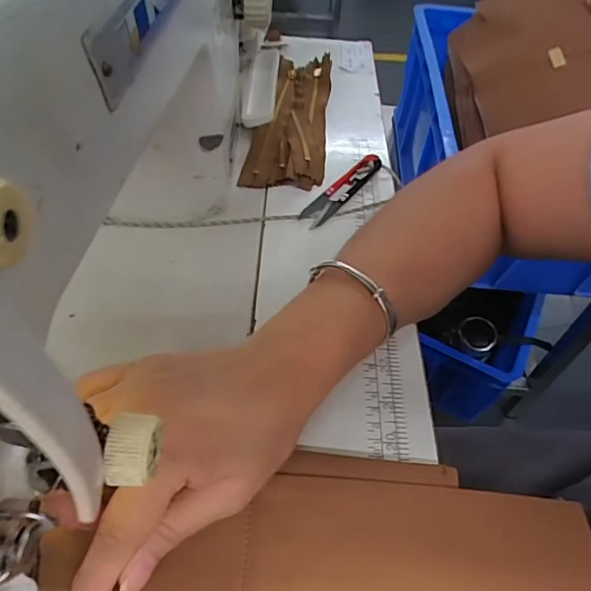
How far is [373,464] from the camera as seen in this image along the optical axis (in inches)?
10.52

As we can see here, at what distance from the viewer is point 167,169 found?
1.113 feet

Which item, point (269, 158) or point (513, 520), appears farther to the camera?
point (269, 158)

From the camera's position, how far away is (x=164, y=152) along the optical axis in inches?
12.91

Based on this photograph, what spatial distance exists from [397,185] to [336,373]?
24.1cm

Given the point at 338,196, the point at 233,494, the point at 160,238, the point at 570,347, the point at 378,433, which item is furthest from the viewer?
the point at 570,347

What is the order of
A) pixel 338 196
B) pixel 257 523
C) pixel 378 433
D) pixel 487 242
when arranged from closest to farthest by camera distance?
1. pixel 257 523
2. pixel 378 433
3. pixel 487 242
4. pixel 338 196

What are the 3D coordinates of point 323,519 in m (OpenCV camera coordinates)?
(0.014, 0.112, 0.243)

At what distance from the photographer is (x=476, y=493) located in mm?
258

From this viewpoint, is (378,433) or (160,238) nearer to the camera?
(378,433)

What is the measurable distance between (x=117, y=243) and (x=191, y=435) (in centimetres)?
20.8

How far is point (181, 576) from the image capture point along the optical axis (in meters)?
0.224

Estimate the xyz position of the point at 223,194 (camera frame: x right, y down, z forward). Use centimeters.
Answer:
(-5.7, -8.0, 38.2)

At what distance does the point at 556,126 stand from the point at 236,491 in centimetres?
30.0

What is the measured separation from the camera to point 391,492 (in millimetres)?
255

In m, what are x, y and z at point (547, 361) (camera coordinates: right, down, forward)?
(0.486, 0.128, 0.932)

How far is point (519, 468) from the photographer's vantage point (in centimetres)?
43.7

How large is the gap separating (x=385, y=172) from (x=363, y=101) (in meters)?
0.232

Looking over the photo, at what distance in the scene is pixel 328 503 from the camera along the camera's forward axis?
0.815 feet

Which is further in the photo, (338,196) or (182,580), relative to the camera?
(338,196)

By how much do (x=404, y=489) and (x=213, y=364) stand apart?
12.2cm

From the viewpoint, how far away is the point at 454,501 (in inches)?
9.99

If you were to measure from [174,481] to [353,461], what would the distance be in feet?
0.349
